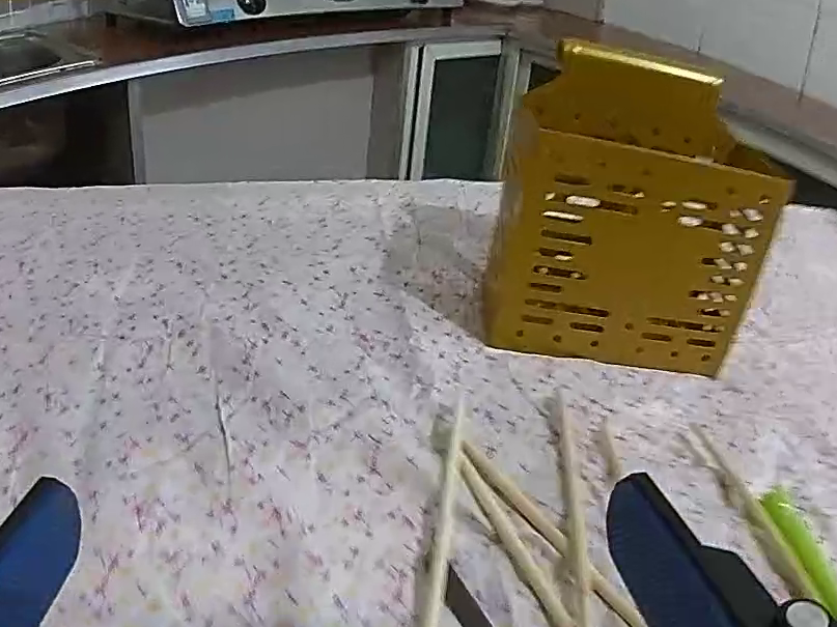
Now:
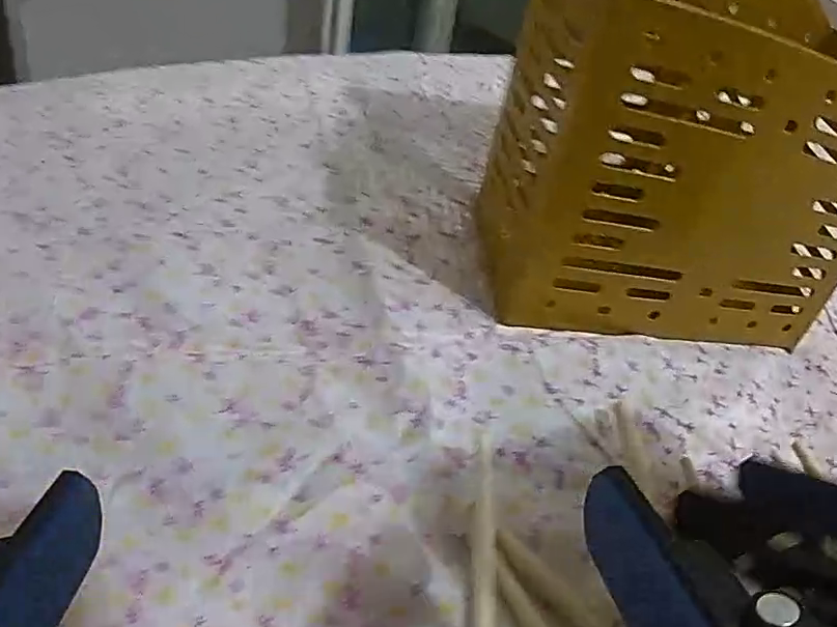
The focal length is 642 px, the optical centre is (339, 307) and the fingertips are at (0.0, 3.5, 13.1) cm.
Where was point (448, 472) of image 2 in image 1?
[439, 415]
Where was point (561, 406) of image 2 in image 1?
[520, 391]
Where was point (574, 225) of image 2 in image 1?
[527, 277]
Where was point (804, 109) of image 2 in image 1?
[676, 194]
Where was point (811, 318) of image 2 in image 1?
[725, 352]
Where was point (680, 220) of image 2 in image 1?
[601, 273]
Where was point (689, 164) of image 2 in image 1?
[600, 235]
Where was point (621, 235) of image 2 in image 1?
[560, 283]
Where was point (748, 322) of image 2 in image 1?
[670, 352]
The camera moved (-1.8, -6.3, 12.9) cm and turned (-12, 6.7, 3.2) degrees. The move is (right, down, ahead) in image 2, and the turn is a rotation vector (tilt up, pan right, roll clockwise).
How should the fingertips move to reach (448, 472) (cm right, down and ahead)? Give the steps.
In image 1: (439, 415)
Lens distortion: small
Without the rotation = (439, 415) rotated by (12, -6.7, -3.2) degrees = (364, 275)
Shift in y = 275 - 472 = -197 px
Pixels from centre = 275 - 307 = -32 px
Depth = (focal length × move down - pixels from centre × move ahead) / shift = (642 × (-6.3) - (-32) × 12.9) / (-197) = (-4044.6 - (-412.8)) / (-197) = -3631.8 / (-197) = 18.4 cm
Right of the camera ≈ 3.3 cm
Down from the camera ≈ 4.9 cm
Offset = (right, down, depth) - fingertips = (3.3, 4.9, 18.4) - (0.0, 3.5, 13.1) = (3.3, 1.4, 5.3) cm
Between the fingers? no
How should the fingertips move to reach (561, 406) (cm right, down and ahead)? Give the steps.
In image 1: (520, 391)
Lens distortion: small
Without the rotation = (520, 391) rotated by (12, -6.7, -3.2) degrees = (441, 248)
Shift in y = 248 - 406 = -158 px
Pixels from centre = 248 - 307 = -59 px
Depth = (focal length × move down - pixels from centre × move ahead) / shift = (642 × (-6.3) - (-59) × 12.9) / (-158) = (-4044.6 - (-761.1)) / (-158) = -3283.5 / (-158) = 20.8 cm
Right of the camera ≈ 7.6 cm
Down from the camera ≈ 3.4 cm
Offset = (right, down, depth) - fingertips = (7.6, 3.4, 20.8) - (0.0, 3.5, 13.1) = (7.6, -0.1, 7.7) cm
Between the fingers? no
